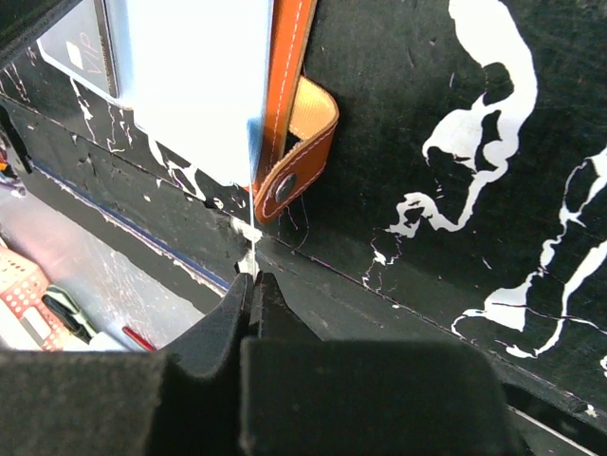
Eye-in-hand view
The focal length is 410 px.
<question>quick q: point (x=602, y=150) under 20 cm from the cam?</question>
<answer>yes</answer>
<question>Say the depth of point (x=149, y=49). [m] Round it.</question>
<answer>Its depth is about 0.16 m.</answer>
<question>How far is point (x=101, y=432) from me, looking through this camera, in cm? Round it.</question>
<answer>It's about 3 cm away.</answer>
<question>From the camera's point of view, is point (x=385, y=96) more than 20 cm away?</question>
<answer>no</answer>
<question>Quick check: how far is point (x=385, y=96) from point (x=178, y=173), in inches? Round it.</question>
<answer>Somewhere around 5 in.</answer>
